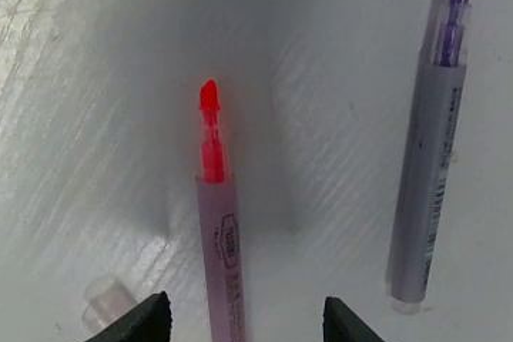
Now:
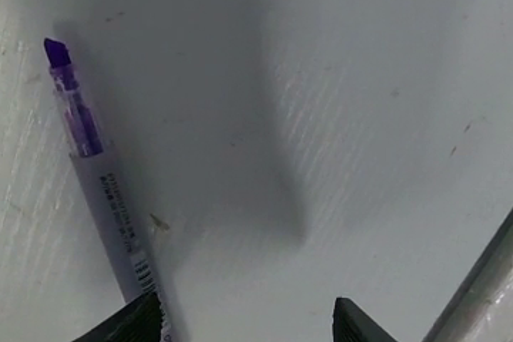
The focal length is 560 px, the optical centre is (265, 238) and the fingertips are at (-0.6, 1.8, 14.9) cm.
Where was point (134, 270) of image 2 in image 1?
[437, 186]
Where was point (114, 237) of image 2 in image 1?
[438, 148]
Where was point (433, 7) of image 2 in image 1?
out of view
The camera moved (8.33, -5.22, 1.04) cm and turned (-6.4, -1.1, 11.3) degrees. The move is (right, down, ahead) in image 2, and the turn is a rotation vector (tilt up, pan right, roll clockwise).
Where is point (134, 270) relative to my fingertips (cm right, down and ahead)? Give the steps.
Match in image 1: (437, 186)
Lens distortion: small
Without the rotation = (437, 186) rotated by (6.4, 1.1, -11.3) degrees = (432, 87)
Parallax in x = 432 - 134 = 298 px
Pixels from centre = 432 - 265 = 167 px
Depth = (focal length * move right - pixels from centre * move ahead) / parallax = (560 * 8.33 - 167 * 1.04) / 298 = (4664.8 - 173.68) / 298 = 4491.12 / 298 = 15.1 cm
Right of the camera = (x - centre x) * depth / focal length = (134 - 265) * 15.1 / 560 = -3.5 cm
Down from the camera = (y - centre y) * depth / focal length = (270 - 238) * 15.1 / 560 = 0.9 cm
Offset = (right, down, depth) - fingertips = (-3.5, 0.9, 15.1) - (-0.6, 1.8, 14.9) = (-2.9, -0.9, 0.2) cm
Is that point where the fingertips would close? maybe
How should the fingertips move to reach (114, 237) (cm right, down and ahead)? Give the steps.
Match in image 1: (438, 148)
Lens distortion: small
Without the rotation = (438, 148) rotated by (6.4, 1.1, -11.3) degrees = (427, 47)
Parallax in x = 427 - 114 = 313 px
Pixels from centre = 427 - 265 = 162 px
Depth = (focal length * move right - pixels from centre * move ahead) / parallax = (560 * 8.33 - 162 * 1.04) / 313 = (4664.8 - 168.48) / 313 = 4496.32 / 313 = 14.4 cm
Right of the camera = (x - centre x) * depth / focal length = (114 - 265) * 14.4 / 560 = -3.9 cm
Down from the camera = (y - centre y) * depth / focal length = (237 - 238) * 14.4 / 560 = 0.0 cm
Offset = (right, down, depth) - fingertips = (-3.9, 0.0, 14.4) - (-0.6, 1.8, 14.9) = (-3.3, -1.8, -0.5) cm
Is that point where the fingertips would close? maybe
